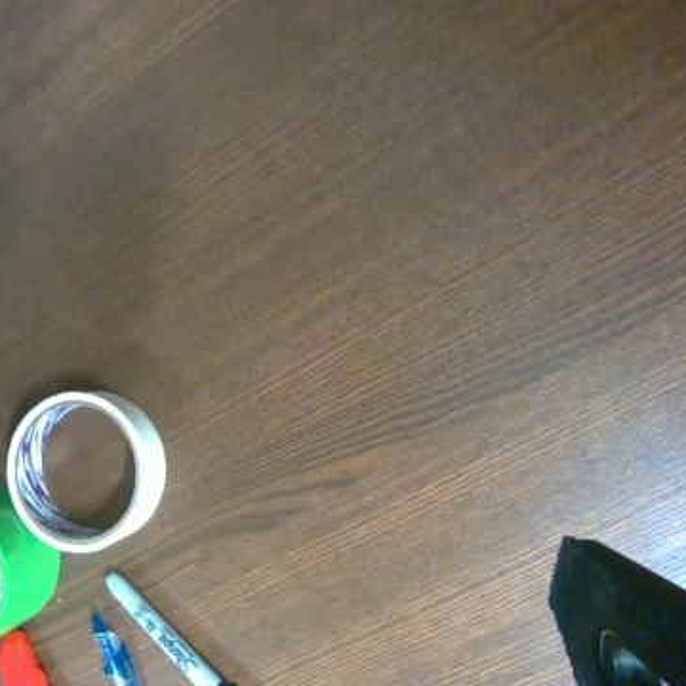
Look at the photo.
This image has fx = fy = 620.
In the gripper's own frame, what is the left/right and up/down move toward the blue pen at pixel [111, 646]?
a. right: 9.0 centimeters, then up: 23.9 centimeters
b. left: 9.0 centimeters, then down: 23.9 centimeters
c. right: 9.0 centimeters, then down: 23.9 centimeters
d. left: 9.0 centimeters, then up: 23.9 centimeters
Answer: b
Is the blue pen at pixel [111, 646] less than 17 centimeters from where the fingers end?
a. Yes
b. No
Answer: b
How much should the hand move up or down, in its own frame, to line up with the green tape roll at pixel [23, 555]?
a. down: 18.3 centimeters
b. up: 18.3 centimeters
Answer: a
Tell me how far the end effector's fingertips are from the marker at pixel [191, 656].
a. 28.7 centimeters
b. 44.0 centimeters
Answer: a
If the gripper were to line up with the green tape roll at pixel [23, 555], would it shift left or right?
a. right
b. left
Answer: b
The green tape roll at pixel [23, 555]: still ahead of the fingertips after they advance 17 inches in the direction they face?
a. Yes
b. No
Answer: b
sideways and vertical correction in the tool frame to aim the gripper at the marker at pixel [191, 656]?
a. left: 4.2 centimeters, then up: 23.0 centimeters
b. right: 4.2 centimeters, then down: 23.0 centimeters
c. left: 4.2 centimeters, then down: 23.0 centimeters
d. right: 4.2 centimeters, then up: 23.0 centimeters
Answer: c
